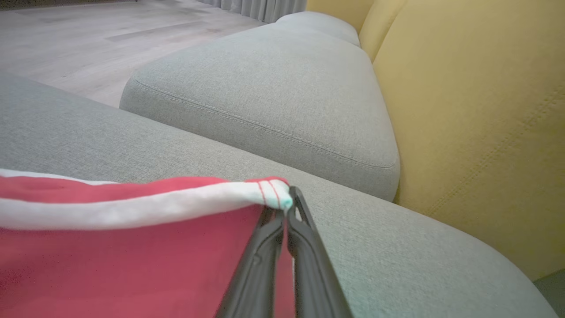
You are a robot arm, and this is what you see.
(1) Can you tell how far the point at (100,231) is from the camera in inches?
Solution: 4.9 inches
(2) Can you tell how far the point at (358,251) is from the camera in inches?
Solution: 7.1 inches
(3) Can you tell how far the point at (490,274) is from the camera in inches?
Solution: 8.4 inches
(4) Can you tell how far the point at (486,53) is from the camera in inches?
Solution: 12.9 inches
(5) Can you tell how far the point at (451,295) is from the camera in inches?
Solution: 6.9 inches
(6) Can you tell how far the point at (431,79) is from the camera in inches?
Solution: 18.5 inches
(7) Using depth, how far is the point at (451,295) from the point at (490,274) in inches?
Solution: 3.1 inches
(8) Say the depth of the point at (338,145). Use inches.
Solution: 15.2 inches
